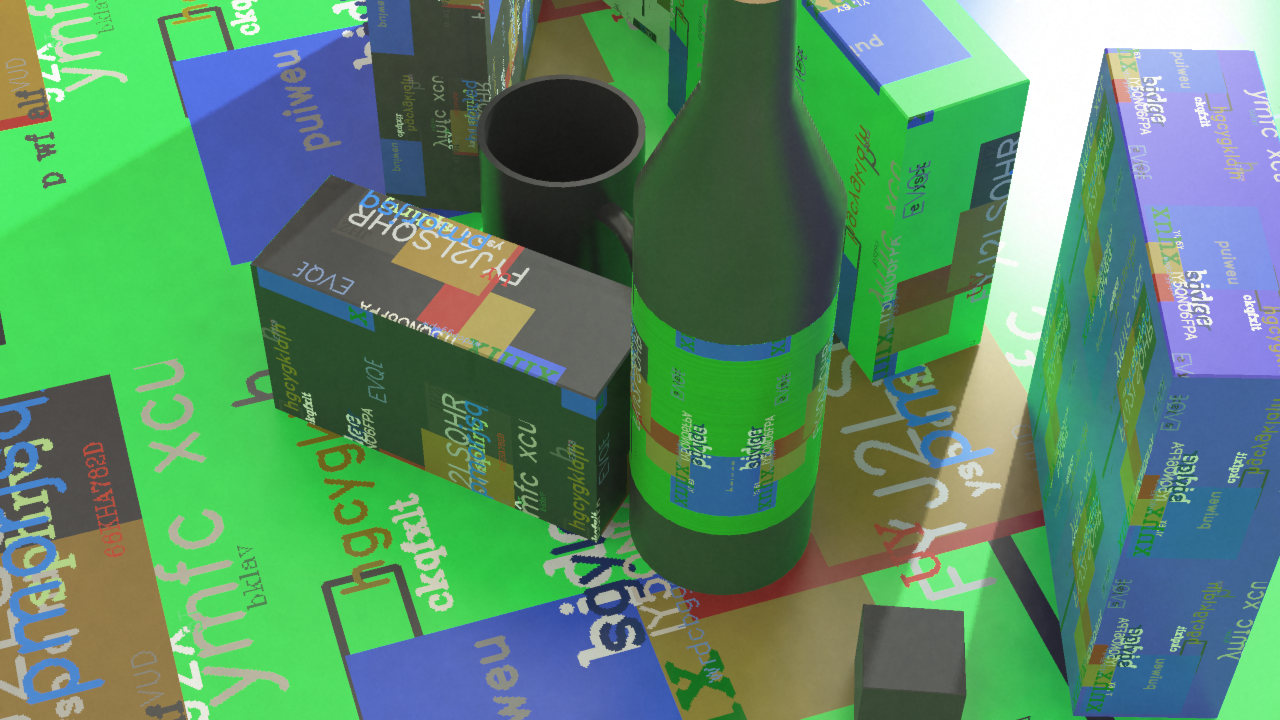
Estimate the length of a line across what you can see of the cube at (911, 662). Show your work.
Physical span ≈ 4.1 cm
Edge pixels: (855, 662), (964, 662)
Span in the image = 964 − 855 = 109 px
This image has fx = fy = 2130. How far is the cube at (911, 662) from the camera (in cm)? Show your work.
Depth = focal length × physical span ÷ span in the image = 2130 × 4.1 ÷ 109 = 80.1 cm
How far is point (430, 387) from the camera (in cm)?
86.4
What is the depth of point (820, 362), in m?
0.789
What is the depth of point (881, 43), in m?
0.861
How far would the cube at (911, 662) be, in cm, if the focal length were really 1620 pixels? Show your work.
Depth = focal length × physical span ÷ span in the image = 1620 × 4.1 ÷ 109 = 60.9 cm
